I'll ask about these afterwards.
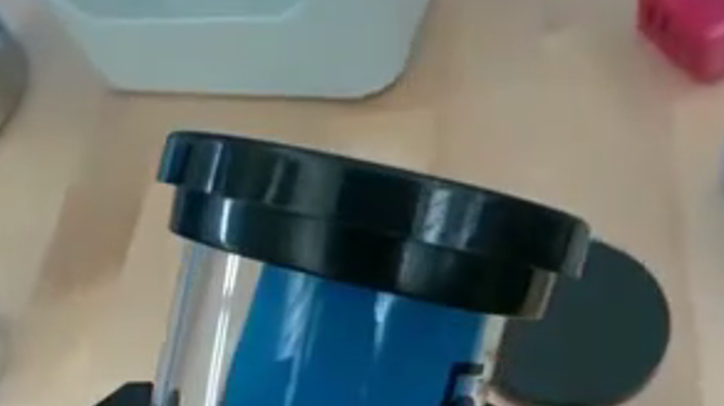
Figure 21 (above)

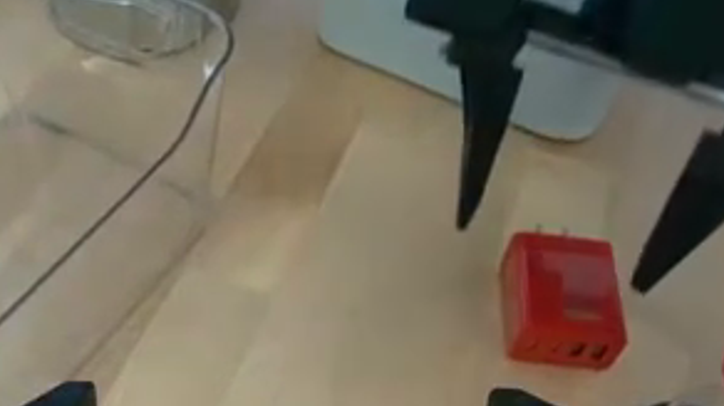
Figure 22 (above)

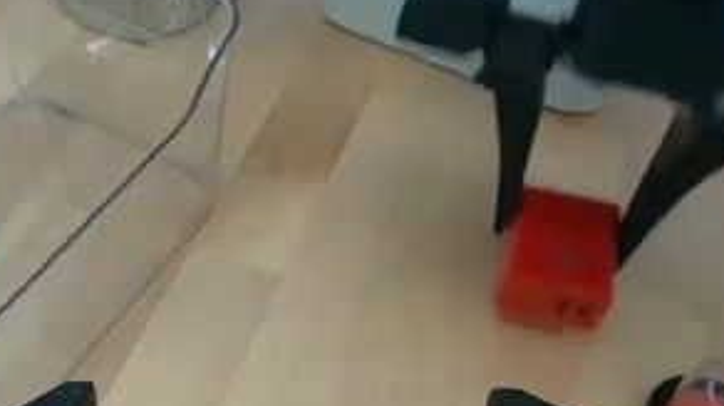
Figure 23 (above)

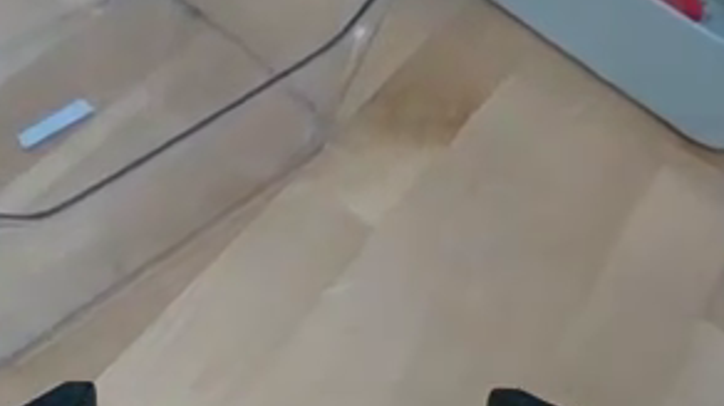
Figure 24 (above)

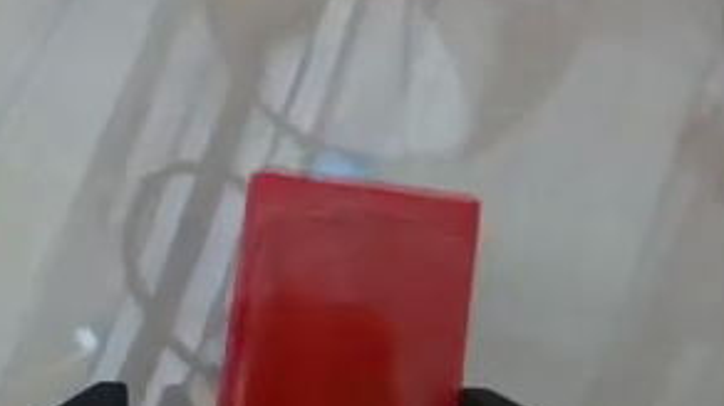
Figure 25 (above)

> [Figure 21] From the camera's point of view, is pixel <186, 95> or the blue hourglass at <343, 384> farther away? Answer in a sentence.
The farther one is pixel <186, 95>.
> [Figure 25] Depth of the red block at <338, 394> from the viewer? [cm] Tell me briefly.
11.2 cm or so.
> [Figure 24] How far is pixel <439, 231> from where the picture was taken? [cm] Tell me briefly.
Close to 38.8 cm.
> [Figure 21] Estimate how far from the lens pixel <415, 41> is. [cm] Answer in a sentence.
The camera is 42.1 cm from pixel <415, 41>.
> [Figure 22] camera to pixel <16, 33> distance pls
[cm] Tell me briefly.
Roughly 49.6 cm.
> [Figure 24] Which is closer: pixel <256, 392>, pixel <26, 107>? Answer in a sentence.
Pixel <256, 392> sits closer.
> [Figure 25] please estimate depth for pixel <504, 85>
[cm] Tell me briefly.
15.0 cm.
